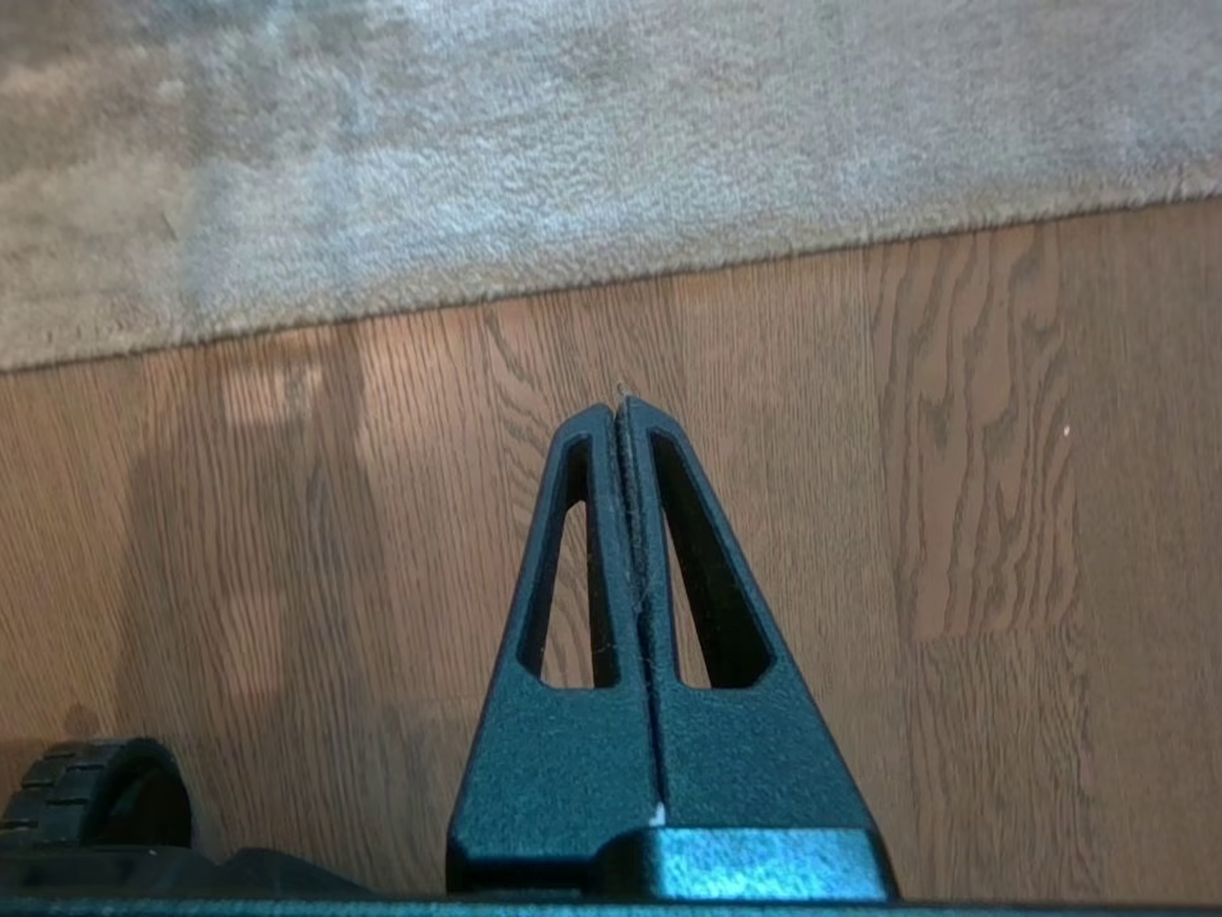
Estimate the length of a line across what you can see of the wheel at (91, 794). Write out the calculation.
True size ≈ 10.8 cm
Opposite edges: (13, 797), (186, 792)
Size in pixels = sqrt((186 - 13)^2 + (797 - 792)^2) = 173 px
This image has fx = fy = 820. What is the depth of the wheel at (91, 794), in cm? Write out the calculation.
Distance from the camera = focal length * true size / size in pixels = 820 * 10.8 / 173 = 51.2 cm
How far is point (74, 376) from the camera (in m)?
0.56
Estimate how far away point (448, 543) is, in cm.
56.6
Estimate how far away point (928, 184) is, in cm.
51.8
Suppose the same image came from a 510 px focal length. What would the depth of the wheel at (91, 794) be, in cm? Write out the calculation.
Distance from the camera = focal length * true size / size in pixels = 510 * 10.8 / 173 = 31.8 cm
